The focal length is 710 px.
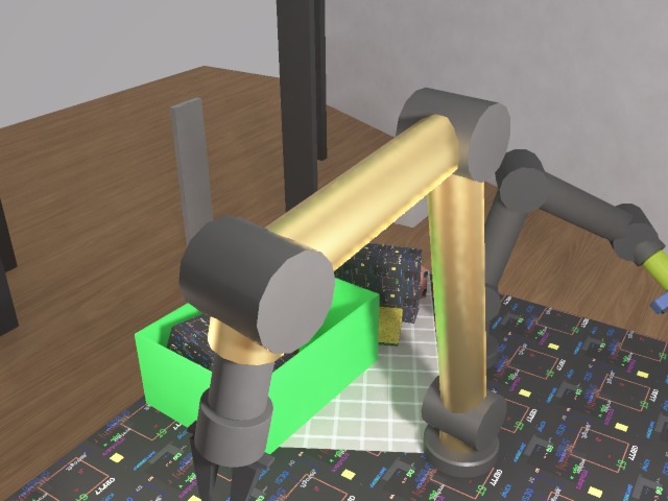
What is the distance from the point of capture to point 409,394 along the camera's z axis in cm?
146.4

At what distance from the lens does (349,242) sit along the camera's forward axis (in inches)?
29.08

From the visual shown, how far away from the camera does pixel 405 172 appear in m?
0.81

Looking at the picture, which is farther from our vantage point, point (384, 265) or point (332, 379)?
point (384, 265)

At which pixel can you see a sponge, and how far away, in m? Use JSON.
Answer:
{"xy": [389, 326], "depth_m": 1.613}

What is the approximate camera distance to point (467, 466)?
1.24 meters

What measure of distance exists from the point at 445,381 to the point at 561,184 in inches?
18.70

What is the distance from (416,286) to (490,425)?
0.48m

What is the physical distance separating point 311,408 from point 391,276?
1.312 feet

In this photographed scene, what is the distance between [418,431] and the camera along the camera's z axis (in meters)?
1.36

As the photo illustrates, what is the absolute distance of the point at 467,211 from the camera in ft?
3.20

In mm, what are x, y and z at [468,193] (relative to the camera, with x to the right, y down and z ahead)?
(181, -77, 958)

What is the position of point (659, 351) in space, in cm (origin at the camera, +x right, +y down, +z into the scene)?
(72.9, 22.6, 158.8)

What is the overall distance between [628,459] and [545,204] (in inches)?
19.62

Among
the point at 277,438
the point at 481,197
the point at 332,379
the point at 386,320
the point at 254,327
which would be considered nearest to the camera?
the point at 254,327

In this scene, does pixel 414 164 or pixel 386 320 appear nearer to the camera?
pixel 414 164

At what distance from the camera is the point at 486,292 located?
1.44 meters

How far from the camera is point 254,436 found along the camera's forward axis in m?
0.74
